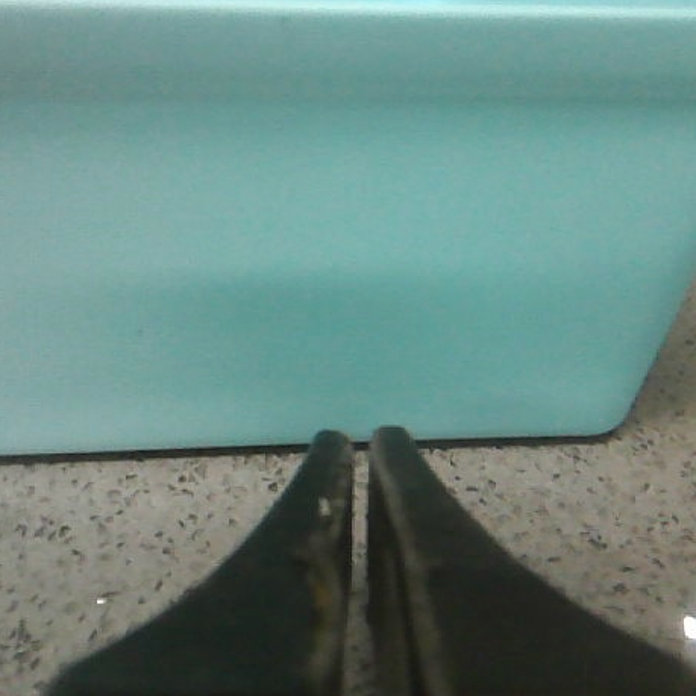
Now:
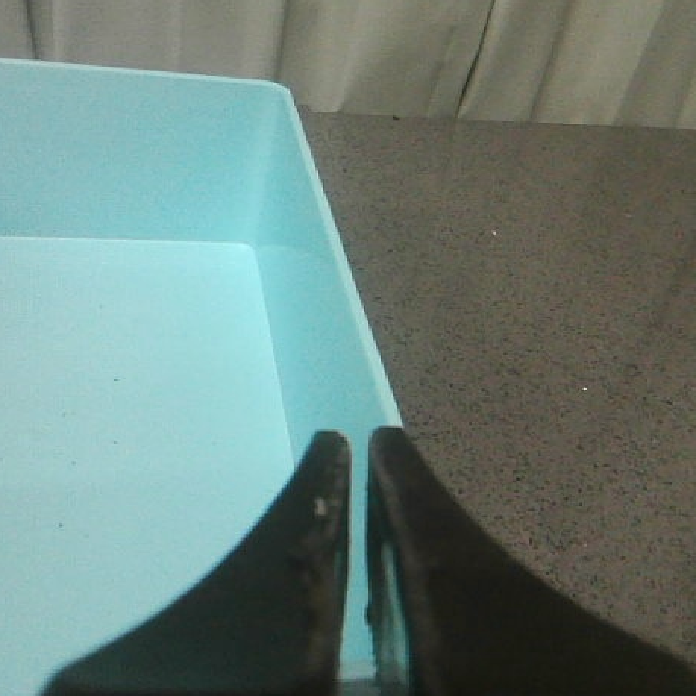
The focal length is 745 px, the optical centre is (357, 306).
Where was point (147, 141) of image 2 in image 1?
out of view
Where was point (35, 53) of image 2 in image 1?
out of view
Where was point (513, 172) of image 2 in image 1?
out of view
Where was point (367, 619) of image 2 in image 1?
moved
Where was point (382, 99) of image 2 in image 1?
out of view
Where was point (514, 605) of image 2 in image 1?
on the gripper
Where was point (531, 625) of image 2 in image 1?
on the gripper
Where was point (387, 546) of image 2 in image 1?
on the gripper
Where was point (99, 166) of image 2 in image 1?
out of view
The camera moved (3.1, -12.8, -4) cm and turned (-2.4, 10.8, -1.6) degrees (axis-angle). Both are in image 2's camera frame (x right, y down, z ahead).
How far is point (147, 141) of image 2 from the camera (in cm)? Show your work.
Match in image 1: out of view, so can't triangulate
Depth by eye ≈ 40.3 cm
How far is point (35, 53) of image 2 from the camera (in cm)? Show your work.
Match in image 1: out of view, so can't triangulate
Depth by eye ≈ 57.7 cm
